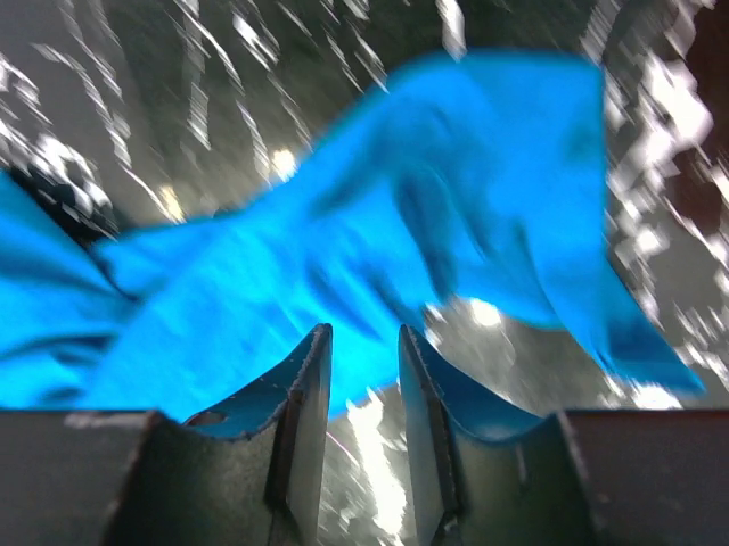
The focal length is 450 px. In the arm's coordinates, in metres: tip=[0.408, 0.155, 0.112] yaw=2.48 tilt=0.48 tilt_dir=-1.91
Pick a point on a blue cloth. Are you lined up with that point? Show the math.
Blue cloth: pixel (459, 182)
Where the gripper would land: (391, 253)
Gap right in the picture ≈ 0.030 m
Gap up in the picture ≈ 0.035 m
Picture right, in the arm's axes = (cos(yaw), sin(yaw)) = (cos(2.48), sin(2.48)) = (-0.789, 0.614)
Picture up, in the arm's axes = (-sin(yaw), cos(yaw)) = (-0.614, -0.789)
Move = gap right × picture right + gap up × picture up = 0.030 × (-0.789, 0.614) + 0.035 × (-0.614, -0.789) = (-0.045, -0.009) m
New position = tip + move = (0.408, 0.155) + (-0.045, -0.009) = (0.363, 0.146) m
Distance to move = √((-0.045)² + (-0.009)²) = 0.046 m
Lined up (within 0.02 m)? 0.046 ≥ 0.02, so no
